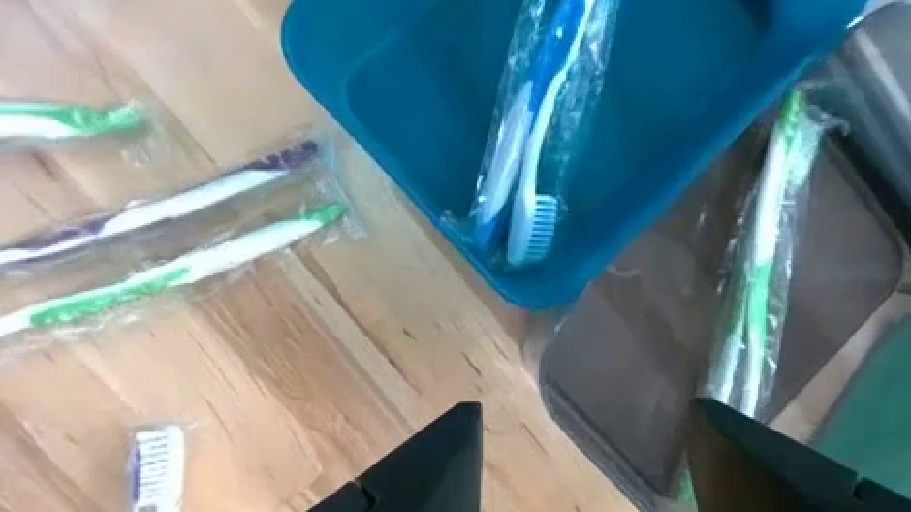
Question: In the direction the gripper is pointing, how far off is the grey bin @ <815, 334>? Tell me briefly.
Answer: Approx. 18.3 cm.

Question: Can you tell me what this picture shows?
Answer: A gripper's dark fingers are above a wooden surface with wrapped toothbrushes, some lying on the wood and others in or over blue and grey plastic bins.

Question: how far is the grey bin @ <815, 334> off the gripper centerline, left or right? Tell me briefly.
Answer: That's 12.3 cm to the right.

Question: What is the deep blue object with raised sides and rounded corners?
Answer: A plastic bin or tray

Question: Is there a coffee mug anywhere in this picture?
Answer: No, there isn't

